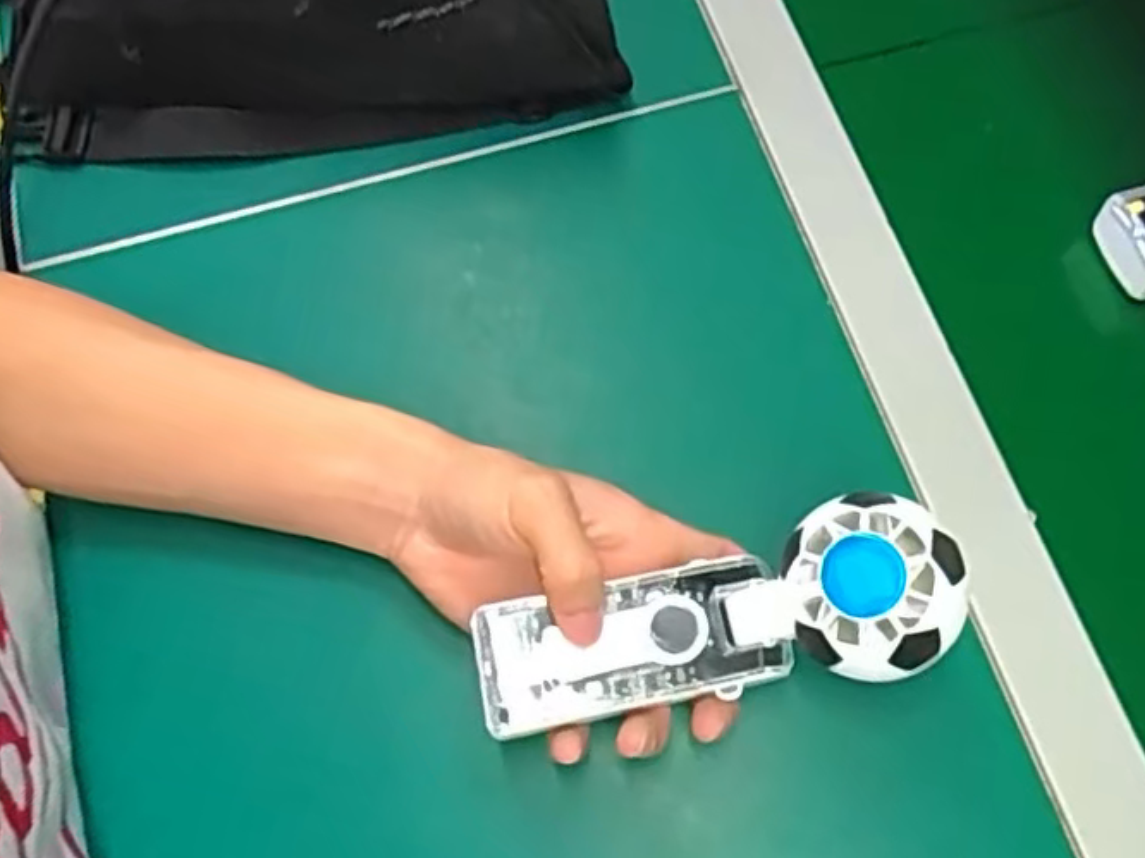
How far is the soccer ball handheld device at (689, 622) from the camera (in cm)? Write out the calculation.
Opposite edges: (474, 650), (966, 574)
Actual size ~ 17.2 cm
Size in pixels = sqrt((966 - 474)**2 + (650 - 574)**2) = 498 px
Focal length ~ 1010 px
Distance from the camera = focal length * actual size / size in pixels = 1010 * 17.2 / 498 = 34.9 cm
